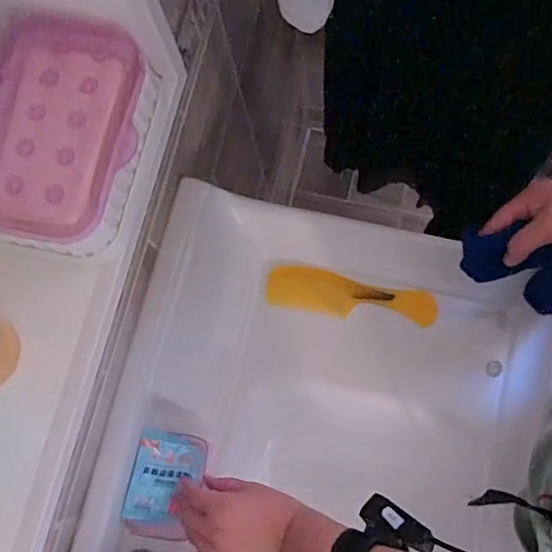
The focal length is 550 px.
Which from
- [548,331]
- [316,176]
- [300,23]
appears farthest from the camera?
[316,176]

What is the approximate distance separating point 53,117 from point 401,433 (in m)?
0.519

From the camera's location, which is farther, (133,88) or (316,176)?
(316,176)

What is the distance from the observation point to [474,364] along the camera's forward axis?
63.4 centimetres

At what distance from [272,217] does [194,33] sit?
0.216m

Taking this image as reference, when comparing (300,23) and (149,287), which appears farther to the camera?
(149,287)

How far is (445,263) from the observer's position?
64.4 centimetres

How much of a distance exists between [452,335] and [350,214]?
3.094ft

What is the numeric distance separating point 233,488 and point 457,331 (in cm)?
31.7

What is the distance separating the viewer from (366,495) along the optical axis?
65.6 cm

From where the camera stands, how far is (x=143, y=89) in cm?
31.7

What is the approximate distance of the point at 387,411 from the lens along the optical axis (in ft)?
2.124

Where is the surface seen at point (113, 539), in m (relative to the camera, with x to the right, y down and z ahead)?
(-0.174, 0.285, 0.587)

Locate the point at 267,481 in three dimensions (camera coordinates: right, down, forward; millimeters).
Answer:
(-10, 250, 650)

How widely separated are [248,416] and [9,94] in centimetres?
44.7

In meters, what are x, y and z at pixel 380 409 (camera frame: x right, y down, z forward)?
(0.127, 0.163, 0.649)

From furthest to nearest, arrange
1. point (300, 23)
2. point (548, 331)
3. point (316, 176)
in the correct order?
point (316, 176)
point (548, 331)
point (300, 23)

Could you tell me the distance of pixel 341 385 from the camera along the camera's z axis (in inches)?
25.66

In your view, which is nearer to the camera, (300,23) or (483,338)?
(300,23)

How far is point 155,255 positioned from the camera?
0.625 meters

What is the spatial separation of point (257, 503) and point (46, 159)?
15.36 inches

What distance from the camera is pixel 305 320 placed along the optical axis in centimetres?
66.3

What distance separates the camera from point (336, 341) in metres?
0.659
